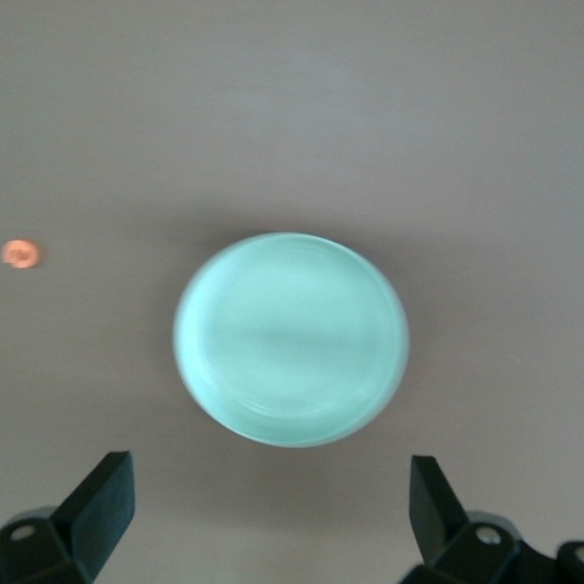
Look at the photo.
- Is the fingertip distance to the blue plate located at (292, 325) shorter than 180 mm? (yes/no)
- no
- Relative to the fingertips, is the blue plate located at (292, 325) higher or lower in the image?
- higher
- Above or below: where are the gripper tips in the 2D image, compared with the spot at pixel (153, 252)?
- below
